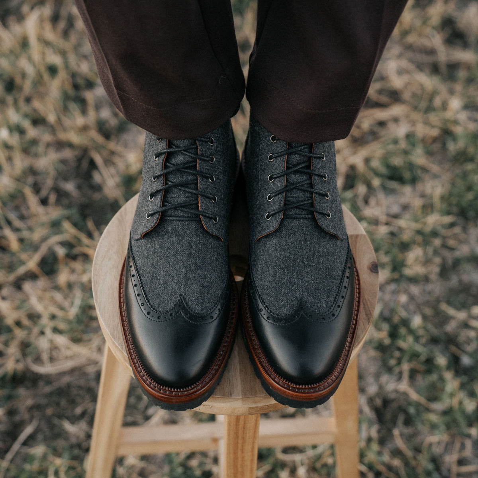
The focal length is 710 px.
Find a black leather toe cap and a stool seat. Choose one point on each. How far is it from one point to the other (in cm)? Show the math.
Black leather toe cap: pixel (172, 334), depth ≈ 64.5 cm
Stool seat: pixel (239, 366), depth ≈ 68.2 cm
Gap in the image plane ≈ 7.2 cm
Depth gap = 68.2 − 64.5 = 3.7 cm
Distance = √(gap in the image plane² + depth gap²) = √(7.2² + 3.7²) = 8.1 cm
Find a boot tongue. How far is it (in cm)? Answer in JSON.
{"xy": [181, 177], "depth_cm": 70.4}
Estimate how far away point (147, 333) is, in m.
0.65
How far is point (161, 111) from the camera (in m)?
0.62
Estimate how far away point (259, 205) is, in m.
0.72
